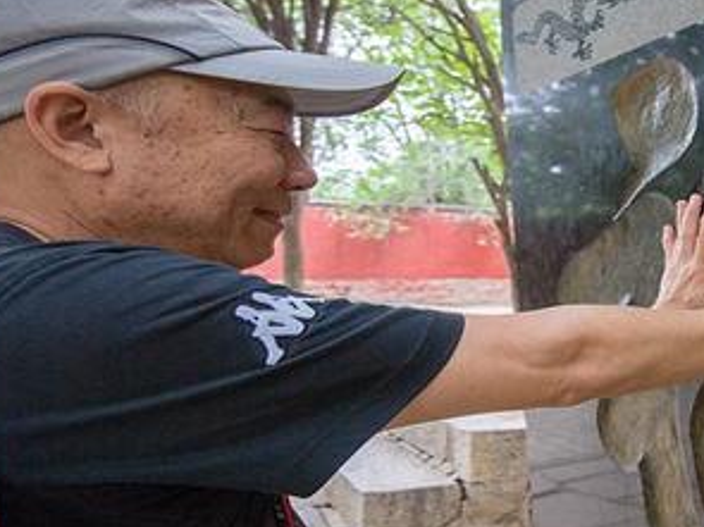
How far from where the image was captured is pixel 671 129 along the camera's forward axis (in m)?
1.59

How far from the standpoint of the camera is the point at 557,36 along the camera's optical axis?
199 cm

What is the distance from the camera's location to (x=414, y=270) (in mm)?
16303

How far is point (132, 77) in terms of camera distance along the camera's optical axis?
1185mm

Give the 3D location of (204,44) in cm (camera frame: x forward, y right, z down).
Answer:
(119, -16, -26)

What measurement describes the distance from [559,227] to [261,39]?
0.98 m

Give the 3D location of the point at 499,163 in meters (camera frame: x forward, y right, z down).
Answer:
(5.17, 0.85, -0.57)

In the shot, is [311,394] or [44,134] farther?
[44,134]

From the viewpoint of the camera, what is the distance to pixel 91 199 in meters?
1.22

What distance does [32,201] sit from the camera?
123 centimetres

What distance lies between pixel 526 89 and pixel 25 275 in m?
1.41

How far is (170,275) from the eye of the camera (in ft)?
3.20

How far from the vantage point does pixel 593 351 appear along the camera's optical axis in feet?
3.27

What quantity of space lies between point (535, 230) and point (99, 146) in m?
1.19

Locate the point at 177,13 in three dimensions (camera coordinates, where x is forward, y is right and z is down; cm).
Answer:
(122, -20, -30)

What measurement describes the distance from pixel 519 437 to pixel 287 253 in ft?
7.44

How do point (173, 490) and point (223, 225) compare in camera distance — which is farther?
point (223, 225)

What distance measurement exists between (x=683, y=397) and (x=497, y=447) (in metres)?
3.21

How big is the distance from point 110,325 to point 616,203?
114 cm

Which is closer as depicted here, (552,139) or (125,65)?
(125,65)

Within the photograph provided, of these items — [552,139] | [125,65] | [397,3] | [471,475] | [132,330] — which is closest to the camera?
[132,330]

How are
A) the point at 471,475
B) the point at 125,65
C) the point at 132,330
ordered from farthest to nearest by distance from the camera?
the point at 471,475
the point at 125,65
the point at 132,330

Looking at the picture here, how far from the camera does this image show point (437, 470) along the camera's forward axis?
5030 mm
